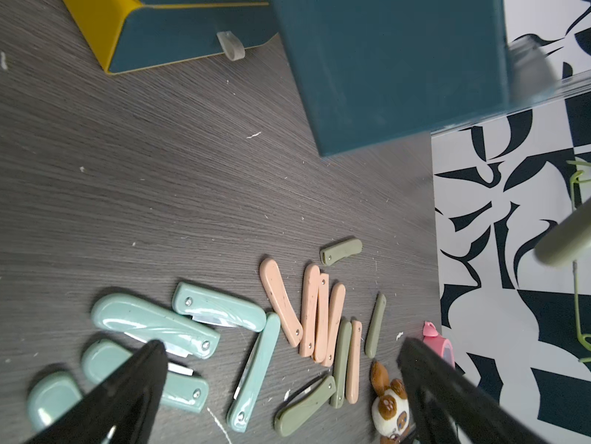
range to the teal knife located at (126, 313) from gripper tips:
130 mm
